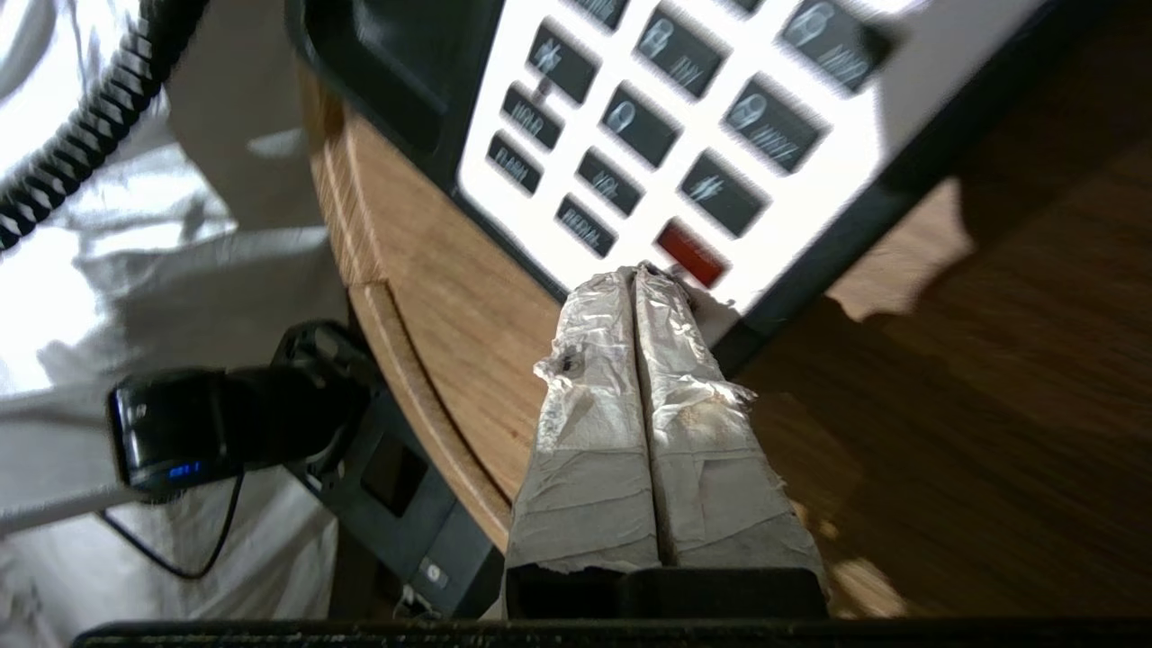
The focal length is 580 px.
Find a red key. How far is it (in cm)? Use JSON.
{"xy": [692, 252], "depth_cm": 11.2}
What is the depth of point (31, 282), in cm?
50.0
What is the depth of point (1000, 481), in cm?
12.7
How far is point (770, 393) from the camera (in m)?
0.15
